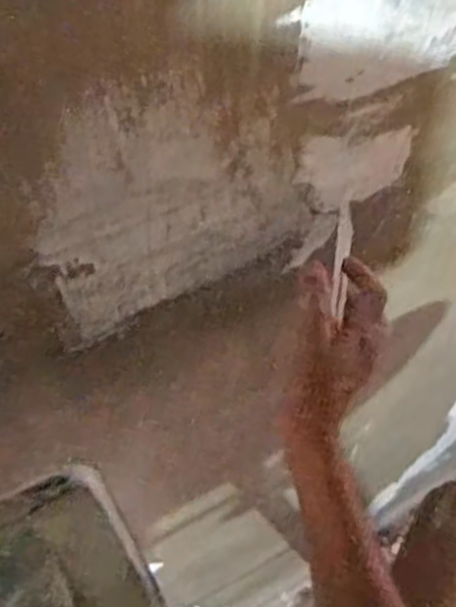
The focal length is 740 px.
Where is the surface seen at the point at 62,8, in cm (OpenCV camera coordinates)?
(-7.0, -12.6, 30.5)

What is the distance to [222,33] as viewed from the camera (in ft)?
1.178

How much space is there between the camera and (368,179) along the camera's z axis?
0.549 meters

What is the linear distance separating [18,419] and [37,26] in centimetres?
39.7

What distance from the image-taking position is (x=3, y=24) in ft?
0.983

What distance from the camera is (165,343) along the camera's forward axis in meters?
0.634

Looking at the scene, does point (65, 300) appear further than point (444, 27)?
Yes

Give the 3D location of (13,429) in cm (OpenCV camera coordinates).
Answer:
(-17.3, 9.9, 63.7)

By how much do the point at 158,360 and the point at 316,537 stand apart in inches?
8.81

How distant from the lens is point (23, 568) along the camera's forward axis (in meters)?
0.515

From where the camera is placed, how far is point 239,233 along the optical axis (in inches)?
21.21

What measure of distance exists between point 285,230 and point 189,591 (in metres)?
1.309

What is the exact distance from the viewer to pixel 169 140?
0.412 m

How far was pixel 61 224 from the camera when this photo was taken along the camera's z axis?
43.5 cm

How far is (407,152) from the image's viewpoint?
542 mm

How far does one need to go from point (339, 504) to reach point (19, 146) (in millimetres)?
298

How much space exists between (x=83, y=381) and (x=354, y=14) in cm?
37.8

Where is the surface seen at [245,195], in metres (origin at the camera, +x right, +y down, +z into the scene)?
(0.012, -0.074, 0.496)

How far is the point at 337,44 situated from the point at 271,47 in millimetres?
45
